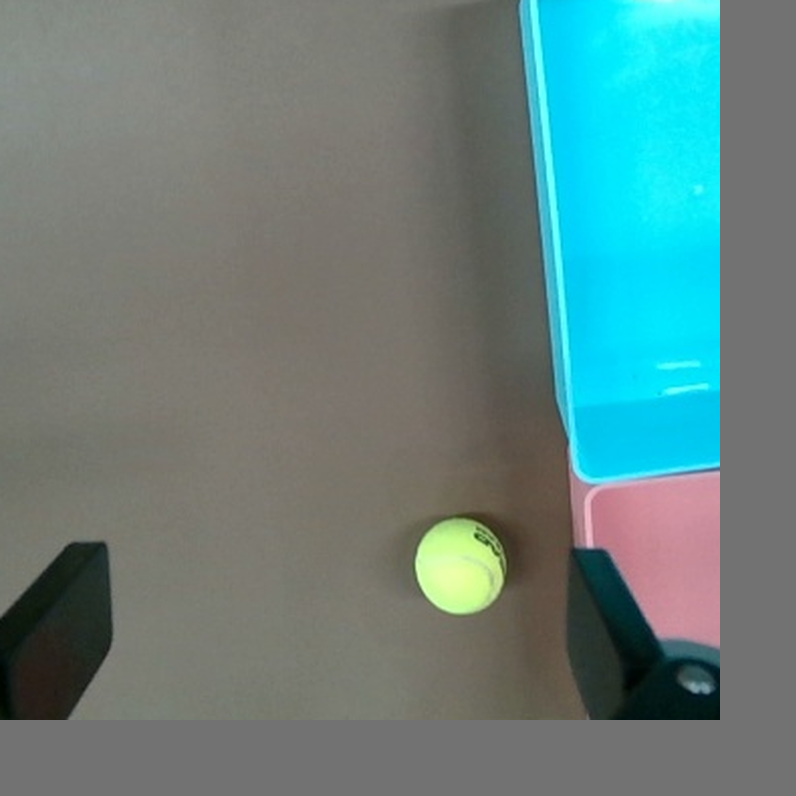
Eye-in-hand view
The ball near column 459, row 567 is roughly 7 cm across.
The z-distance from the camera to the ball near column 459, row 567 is 53 cm.
